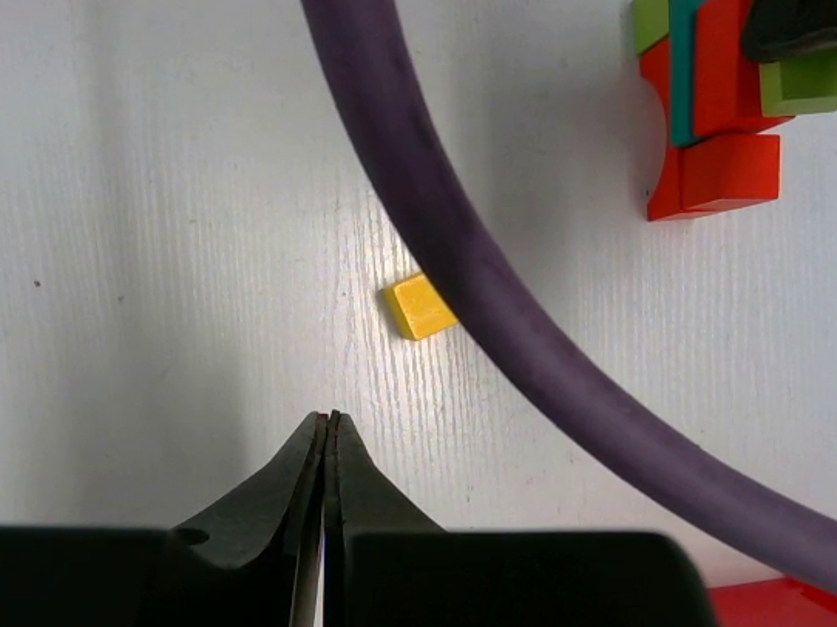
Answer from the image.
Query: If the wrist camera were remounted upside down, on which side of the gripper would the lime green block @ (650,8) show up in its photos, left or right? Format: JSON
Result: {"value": "left"}
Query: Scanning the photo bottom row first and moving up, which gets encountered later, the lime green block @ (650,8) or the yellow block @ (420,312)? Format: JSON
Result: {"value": "the lime green block"}
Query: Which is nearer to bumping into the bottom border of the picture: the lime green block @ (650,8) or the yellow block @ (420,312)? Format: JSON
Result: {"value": "the yellow block"}
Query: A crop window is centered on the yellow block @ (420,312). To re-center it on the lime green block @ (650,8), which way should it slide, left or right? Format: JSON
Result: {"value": "right"}
